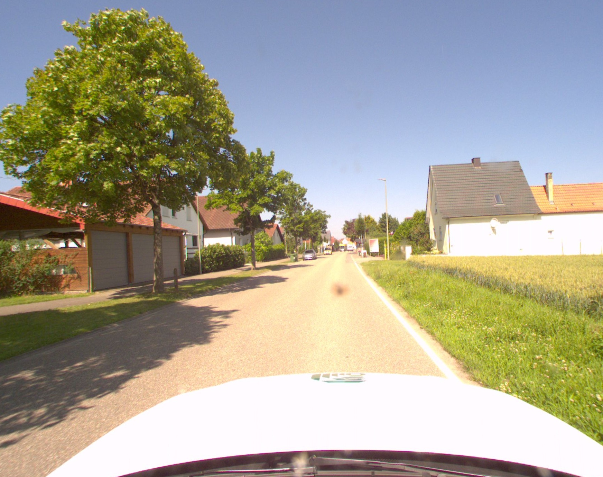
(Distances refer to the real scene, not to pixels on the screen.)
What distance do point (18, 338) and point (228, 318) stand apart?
3965mm

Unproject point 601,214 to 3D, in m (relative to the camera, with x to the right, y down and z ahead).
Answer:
(28.31, -2.28, 28.98)

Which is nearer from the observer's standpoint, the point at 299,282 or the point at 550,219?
the point at 299,282

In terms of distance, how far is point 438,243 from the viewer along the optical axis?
34532 mm

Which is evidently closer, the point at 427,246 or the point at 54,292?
the point at 54,292

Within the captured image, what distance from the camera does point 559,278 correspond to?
8.09m

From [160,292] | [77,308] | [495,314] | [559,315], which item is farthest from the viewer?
[160,292]

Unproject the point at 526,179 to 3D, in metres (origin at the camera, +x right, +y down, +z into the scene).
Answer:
(23.16, -6.00, 32.35)

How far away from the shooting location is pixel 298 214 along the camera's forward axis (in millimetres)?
48153

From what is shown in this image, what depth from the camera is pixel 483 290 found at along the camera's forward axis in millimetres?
8978

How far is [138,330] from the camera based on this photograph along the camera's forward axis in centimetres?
735

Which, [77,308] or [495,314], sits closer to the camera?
[495,314]

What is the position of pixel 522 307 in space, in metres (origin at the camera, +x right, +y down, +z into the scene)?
(4.58, 1.39, 6.47)

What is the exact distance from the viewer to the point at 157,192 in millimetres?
13273

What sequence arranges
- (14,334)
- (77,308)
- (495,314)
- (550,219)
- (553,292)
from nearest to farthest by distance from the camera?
(495,314), (553,292), (14,334), (77,308), (550,219)

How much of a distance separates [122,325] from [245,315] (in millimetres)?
2838

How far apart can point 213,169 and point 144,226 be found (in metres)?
8.63

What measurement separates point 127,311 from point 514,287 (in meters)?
10.7

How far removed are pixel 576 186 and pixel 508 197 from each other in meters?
7.17

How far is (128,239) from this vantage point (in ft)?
59.6

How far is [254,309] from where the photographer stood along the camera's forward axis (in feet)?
28.3

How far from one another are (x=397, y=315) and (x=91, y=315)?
26.0 feet

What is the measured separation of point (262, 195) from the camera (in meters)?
25.8
